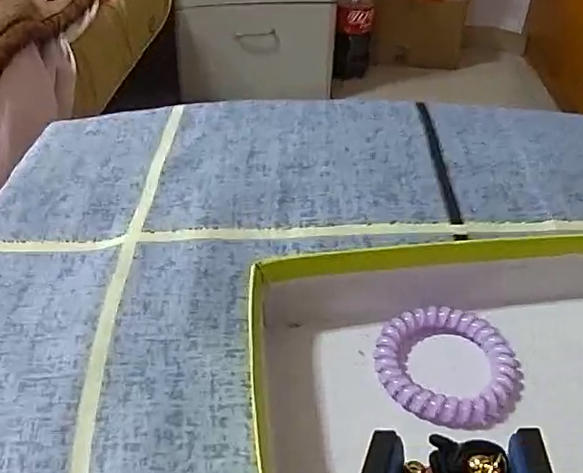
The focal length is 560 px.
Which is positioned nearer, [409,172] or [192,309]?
[192,309]

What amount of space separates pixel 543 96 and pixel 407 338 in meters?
1.494

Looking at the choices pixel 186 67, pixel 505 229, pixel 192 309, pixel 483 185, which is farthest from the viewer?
pixel 186 67

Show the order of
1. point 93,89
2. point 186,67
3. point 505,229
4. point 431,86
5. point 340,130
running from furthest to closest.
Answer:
point 431,86
point 186,67
point 93,89
point 340,130
point 505,229

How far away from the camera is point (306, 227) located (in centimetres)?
26.3

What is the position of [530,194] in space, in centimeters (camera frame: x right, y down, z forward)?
(12.5, -2.4, 27.7)

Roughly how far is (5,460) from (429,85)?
4.875 feet

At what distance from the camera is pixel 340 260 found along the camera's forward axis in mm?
204

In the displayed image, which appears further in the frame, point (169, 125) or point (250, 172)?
point (169, 125)

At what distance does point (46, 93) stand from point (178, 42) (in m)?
0.662

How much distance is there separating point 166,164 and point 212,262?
0.284 ft

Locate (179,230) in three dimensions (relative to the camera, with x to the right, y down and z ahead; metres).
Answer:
(-0.054, -0.004, 0.265)

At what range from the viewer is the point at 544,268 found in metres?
0.211

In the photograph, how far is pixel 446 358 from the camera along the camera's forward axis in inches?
7.88

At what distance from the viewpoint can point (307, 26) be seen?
49.97 inches

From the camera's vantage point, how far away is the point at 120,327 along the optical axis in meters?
0.221

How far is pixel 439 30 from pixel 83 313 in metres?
1.477

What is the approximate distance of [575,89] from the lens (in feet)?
4.121

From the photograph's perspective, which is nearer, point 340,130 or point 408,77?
point 340,130

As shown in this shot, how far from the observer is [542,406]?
18.0cm

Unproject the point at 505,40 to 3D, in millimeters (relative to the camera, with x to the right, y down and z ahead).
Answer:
(666, -669, 1678)

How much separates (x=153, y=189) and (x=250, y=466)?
0.541ft

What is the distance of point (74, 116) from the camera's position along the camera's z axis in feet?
2.700
